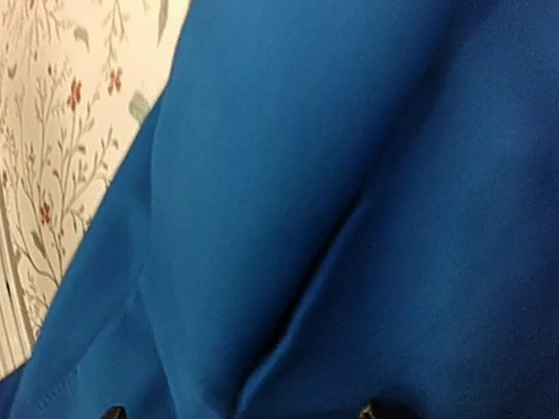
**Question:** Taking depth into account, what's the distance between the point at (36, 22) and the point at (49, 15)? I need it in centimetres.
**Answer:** 2.7 centimeters

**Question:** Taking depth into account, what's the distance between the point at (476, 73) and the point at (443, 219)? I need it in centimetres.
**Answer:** 3.3 centimeters

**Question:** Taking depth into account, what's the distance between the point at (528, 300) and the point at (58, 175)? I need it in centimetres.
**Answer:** 25.1 centimeters

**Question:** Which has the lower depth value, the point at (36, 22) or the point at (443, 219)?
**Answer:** the point at (443, 219)

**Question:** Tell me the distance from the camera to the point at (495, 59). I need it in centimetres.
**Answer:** 9.3 centimeters

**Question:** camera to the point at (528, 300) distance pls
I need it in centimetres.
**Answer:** 9.4 centimeters

